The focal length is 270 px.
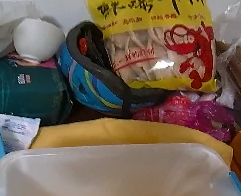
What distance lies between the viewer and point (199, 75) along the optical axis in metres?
0.50

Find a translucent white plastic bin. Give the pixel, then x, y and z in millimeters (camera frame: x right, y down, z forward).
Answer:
[110,158], at (-11, 67, 289)

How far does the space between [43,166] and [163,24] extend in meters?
0.37

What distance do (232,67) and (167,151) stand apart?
0.916ft

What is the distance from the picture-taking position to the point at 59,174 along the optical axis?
277mm

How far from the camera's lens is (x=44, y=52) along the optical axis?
1.593 ft

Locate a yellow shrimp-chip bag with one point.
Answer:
[156,30]

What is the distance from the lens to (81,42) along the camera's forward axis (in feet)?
1.66

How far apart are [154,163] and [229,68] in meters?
0.29

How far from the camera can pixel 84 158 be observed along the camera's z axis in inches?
10.85

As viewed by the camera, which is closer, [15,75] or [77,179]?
[77,179]

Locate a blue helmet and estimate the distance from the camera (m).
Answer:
[92, 83], 0.472 m

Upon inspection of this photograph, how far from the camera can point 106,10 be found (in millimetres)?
539

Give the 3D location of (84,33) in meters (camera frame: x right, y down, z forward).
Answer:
(-0.069, -0.134, 0.529)

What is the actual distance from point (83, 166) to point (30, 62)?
0.966 ft

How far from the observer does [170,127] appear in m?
0.47

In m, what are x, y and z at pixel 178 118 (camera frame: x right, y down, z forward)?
(0.114, 0.036, 0.513)

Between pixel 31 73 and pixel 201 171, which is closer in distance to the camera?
pixel 201 171

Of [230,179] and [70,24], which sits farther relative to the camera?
[70,24]

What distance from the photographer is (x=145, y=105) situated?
20.79 inches
